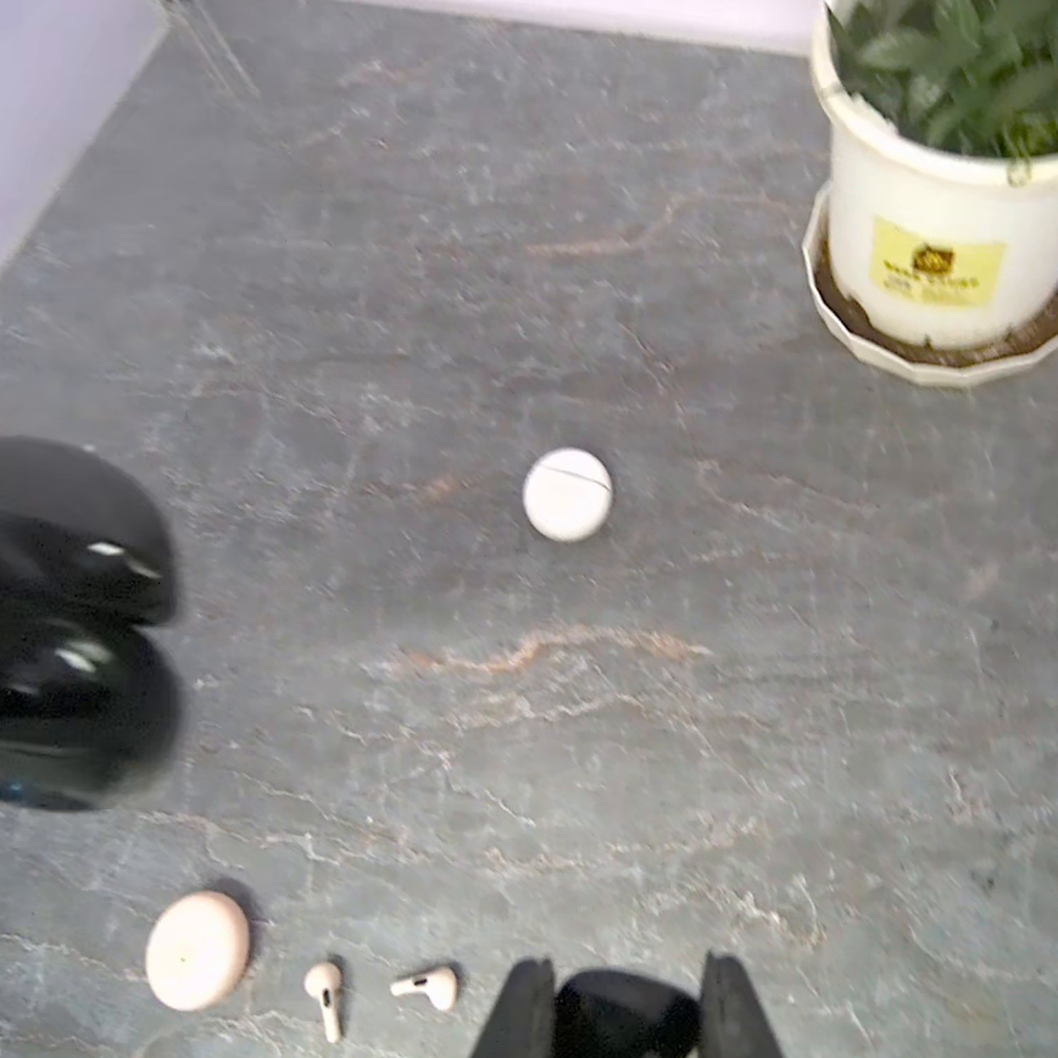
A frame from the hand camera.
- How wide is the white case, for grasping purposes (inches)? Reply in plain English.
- Around 2.1 inches, I'd say.
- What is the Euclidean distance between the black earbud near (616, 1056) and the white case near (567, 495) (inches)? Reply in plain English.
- 14.8 inches
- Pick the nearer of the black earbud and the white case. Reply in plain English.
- Going with the black earbud.
